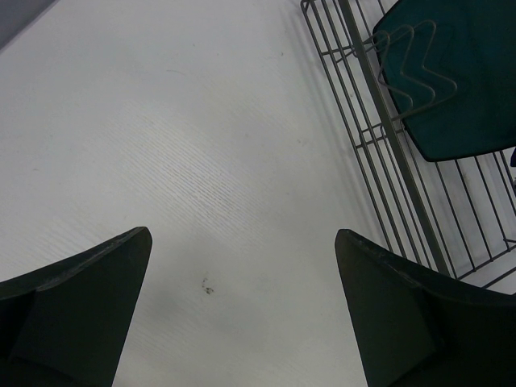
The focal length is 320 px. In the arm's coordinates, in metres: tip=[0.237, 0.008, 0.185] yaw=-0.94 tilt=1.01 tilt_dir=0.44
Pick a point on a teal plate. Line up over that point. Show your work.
Teal plate: at (468, 80)
Where the gripper would land: (199, 232)
Offset right in the picture ≈ 0.240 m
Offset up in the picture ≈ 0.147 m
Picture right, in the arm's axes = (cos(yaw), sin(yaw)) = (cos(-0.94), sin(-0.94)) = (0.590, -0.808)
Picture up, in the arm's axes = (-sin(yaw), cos(yaw)) = (0.808, 0.590)
Move = offset right × picture right + offset up × picture up = 0.240 × (0.590, -0.808) + 0.147 × (0.808, 0.590) = (0.260, -0.107) m
Goal = tip + move = (0.237, 0.008) + (0.260, -0.107) = (0.497, -0.099) m
Length of the move = √(0.260² + (-0.107)²) = 0.281 m
Lined up before the move (within 0.02 m)? 0.281 ≥ 0.02, so no
